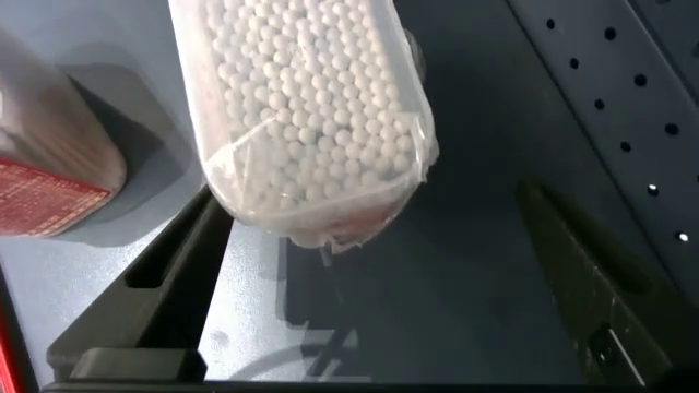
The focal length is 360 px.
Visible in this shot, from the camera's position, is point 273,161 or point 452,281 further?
point 452,281

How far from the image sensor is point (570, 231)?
0.299 feet

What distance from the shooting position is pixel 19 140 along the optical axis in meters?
0.113

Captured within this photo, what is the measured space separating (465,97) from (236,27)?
0.427ft

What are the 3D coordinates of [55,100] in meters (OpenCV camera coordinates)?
(-0.117, -0.038, 0.143)

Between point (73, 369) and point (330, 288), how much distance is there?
11.6 centimetres

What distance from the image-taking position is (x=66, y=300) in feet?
0.533

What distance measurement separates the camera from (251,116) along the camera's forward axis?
0.095m

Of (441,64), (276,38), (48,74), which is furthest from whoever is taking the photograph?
(441,64)

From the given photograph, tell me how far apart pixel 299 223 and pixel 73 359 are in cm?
5.2

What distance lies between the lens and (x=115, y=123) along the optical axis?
0.581 ft

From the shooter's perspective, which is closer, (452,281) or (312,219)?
(312,219)

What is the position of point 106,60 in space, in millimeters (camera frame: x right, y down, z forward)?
(-123, -69, 182)

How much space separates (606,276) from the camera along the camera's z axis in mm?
77

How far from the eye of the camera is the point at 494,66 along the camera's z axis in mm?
190

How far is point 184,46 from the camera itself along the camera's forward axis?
3.73 inches

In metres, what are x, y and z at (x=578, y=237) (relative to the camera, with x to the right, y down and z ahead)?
(0.058, 0.011, 0.090)

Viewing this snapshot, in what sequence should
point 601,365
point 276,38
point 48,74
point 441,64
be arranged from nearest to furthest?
1. point 601,365
2. point 276,38
3. point 48,74
4. point 441,64

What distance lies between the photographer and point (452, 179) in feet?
0.603

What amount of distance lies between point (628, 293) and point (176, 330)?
9.7 cm

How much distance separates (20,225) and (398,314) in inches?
6.35

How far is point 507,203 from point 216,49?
0.152 meters

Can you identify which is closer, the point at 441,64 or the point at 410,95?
the point at 410,95
